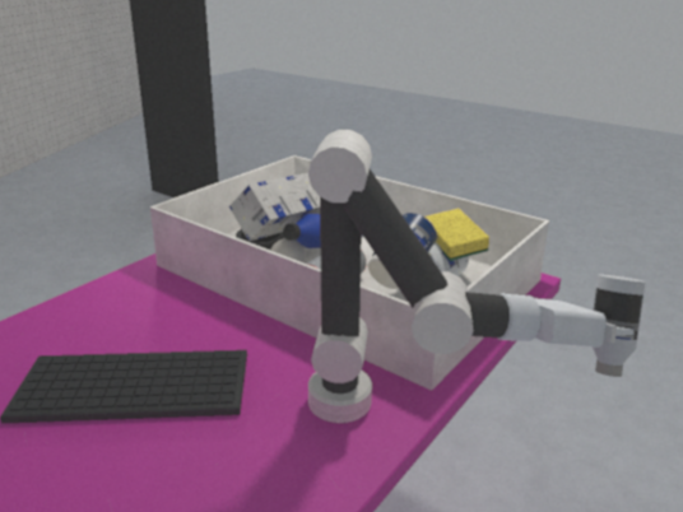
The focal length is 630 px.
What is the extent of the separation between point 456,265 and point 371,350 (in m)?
0.263

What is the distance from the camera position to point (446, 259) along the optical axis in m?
1.076

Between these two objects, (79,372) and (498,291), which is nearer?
(79,372)

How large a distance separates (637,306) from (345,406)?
0.369 metres

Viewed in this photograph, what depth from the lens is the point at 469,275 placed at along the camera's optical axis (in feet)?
3.838

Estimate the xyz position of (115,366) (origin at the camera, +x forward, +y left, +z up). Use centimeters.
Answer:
(89.2, 31.8, -15.5)

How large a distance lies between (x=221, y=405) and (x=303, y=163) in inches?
28.32

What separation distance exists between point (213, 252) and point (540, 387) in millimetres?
1374

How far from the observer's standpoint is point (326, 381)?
814 millimetres

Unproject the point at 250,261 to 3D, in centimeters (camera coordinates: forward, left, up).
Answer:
(102.4, 14.8, -0.9)

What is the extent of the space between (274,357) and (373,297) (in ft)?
0.599

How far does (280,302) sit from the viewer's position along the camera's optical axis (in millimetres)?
1013

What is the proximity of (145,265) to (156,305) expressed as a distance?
0.155 meters

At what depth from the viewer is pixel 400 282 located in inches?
26.83

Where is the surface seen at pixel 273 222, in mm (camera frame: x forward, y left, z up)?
(1080, 117, 58)

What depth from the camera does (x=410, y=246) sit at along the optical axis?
67.5 centimetres

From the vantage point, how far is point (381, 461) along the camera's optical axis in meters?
0.760

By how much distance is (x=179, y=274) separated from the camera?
1166 millimetres

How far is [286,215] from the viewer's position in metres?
1.089
